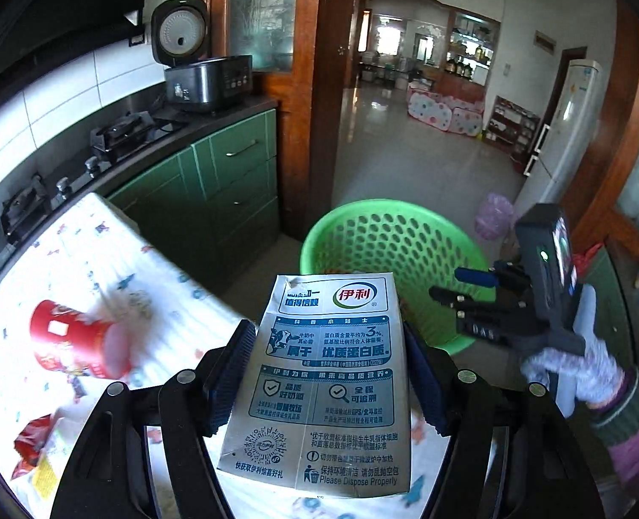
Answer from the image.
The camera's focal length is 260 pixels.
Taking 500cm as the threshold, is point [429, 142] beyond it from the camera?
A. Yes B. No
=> B
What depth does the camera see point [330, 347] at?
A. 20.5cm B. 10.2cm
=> B
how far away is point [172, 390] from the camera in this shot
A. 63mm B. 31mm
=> A
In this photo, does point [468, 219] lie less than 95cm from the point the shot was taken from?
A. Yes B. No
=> B
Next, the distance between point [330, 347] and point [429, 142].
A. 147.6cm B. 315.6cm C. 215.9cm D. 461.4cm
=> B
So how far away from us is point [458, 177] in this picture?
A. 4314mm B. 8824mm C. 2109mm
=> C
